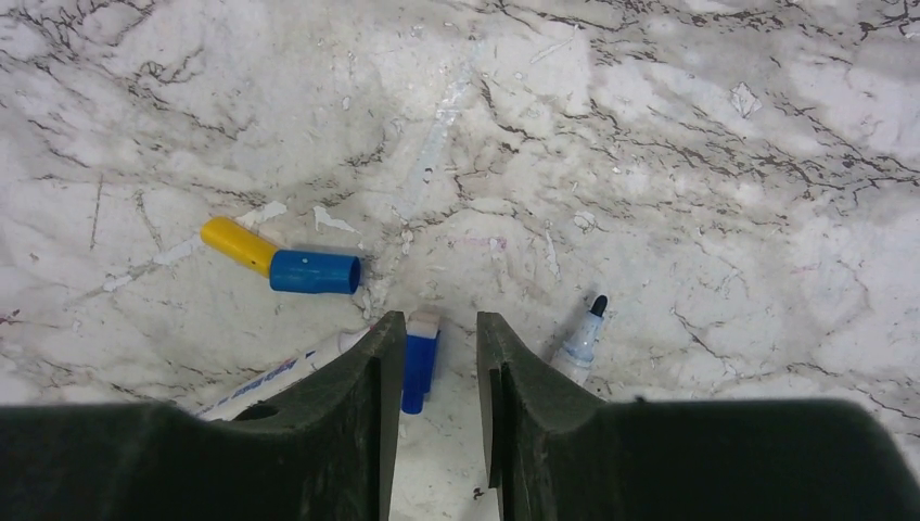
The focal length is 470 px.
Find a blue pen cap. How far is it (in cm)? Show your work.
Location: (305, 271)
Edges: (269, 269), (360, 276)
Apparent span = √((360 - 269)² + (276 - 269)²) = 91 px
True span ≈ 3.3 cm
Distance = focal length · true span / apparent span = 470 · 3.3 / 91 = 17.0 cm
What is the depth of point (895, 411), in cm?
17.8
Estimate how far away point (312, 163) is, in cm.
18.1
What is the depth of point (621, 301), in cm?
18.0
